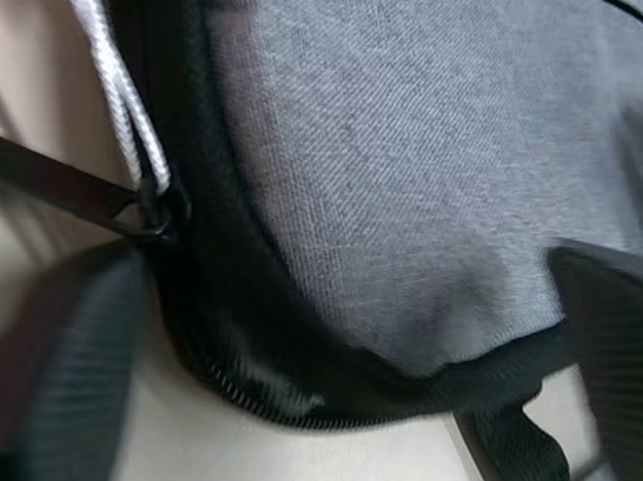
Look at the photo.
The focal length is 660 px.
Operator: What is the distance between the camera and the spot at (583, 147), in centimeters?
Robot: 15.1 centimeters
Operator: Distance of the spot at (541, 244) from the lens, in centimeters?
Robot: 12.5 centimeters
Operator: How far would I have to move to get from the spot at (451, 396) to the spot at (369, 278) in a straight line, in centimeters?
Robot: 2.4 centimeters
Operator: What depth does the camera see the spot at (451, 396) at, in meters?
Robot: 0.104 meters
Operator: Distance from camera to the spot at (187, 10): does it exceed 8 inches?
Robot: no
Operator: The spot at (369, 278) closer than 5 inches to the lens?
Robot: yes
